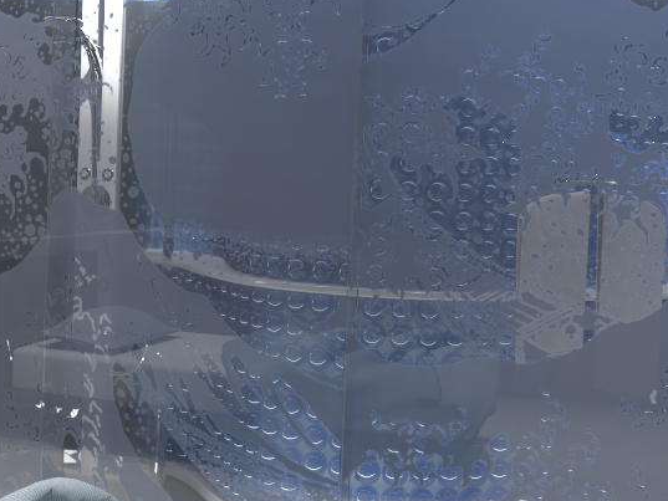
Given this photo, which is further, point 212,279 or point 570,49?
point 212,279

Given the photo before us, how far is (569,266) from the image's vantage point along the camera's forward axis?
330 cm

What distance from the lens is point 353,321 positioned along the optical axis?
3.47 m

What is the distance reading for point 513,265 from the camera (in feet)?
11.0

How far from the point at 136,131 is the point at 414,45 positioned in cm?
97

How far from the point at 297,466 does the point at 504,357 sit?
0.75 m

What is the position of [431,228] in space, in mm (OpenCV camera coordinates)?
(293, -69, 3393)

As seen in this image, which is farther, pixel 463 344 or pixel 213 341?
pixel 213 341

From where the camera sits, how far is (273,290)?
140 inches

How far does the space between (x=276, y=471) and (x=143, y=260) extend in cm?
82

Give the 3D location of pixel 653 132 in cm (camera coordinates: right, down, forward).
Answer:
(91, -34, 323)

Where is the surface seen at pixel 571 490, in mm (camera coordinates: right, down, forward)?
(695, 705, 3343)

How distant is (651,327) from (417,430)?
2.48 feet

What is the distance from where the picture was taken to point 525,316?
3.34m

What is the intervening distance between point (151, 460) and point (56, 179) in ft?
3.30

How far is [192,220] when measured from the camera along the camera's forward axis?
11.8ft

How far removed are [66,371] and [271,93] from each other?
1188 millimetres

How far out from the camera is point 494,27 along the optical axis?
3313 millimetres

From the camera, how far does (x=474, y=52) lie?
10.9 ft

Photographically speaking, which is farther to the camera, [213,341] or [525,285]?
[213,341]

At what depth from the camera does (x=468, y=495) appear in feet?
11.2
